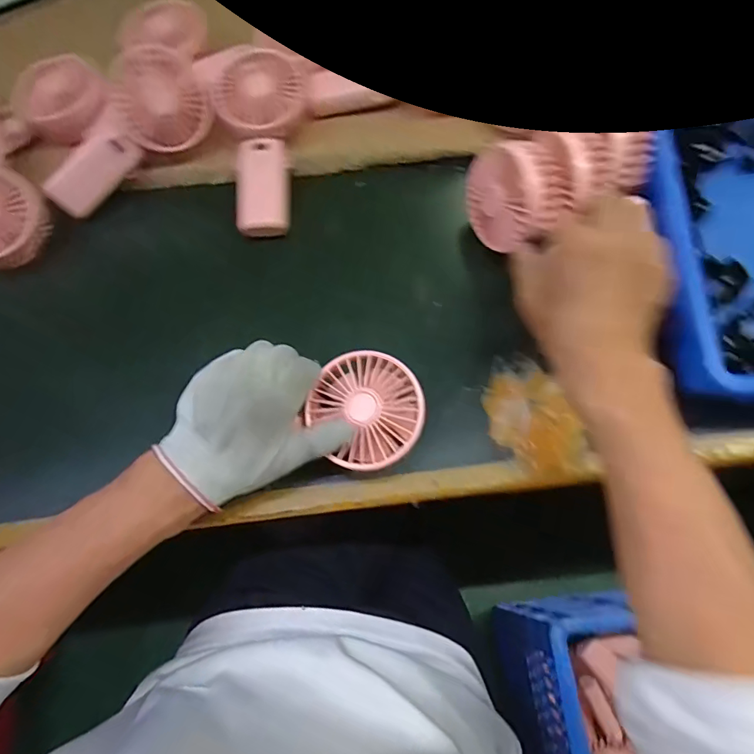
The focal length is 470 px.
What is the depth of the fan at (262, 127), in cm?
44.5
